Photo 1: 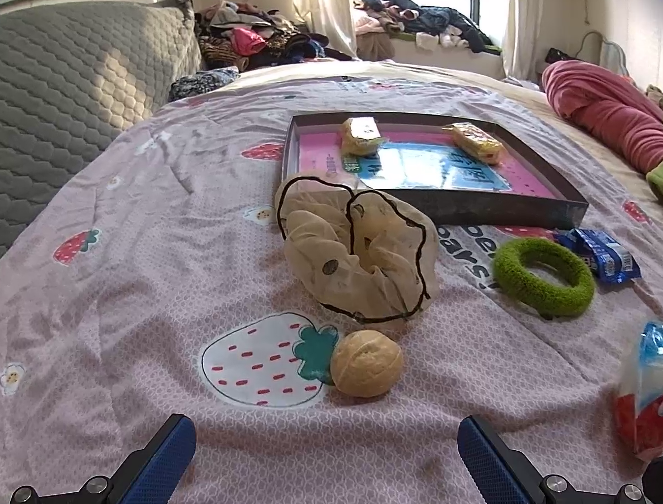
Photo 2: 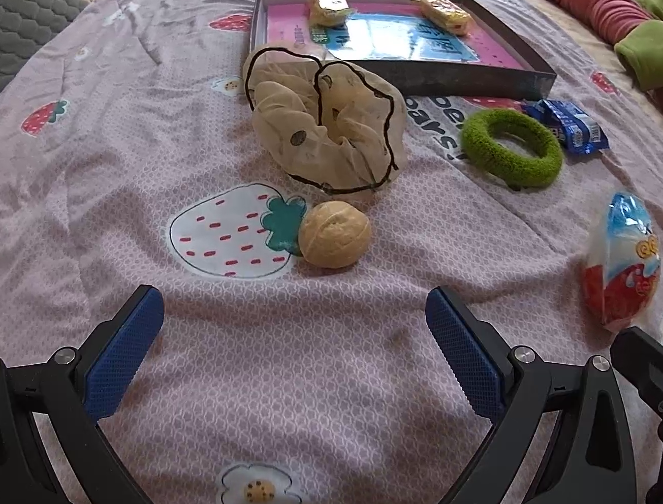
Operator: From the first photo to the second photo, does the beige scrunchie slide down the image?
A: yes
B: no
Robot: B
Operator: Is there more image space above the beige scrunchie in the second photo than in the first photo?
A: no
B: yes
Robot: A
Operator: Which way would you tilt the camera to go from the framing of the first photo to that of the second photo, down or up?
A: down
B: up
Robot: A
